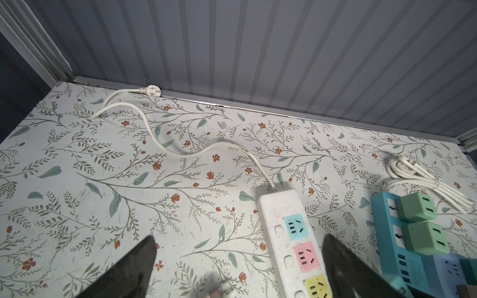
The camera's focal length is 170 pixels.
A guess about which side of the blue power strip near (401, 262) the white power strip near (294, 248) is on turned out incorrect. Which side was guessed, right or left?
right
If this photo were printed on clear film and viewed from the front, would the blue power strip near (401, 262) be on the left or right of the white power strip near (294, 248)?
right
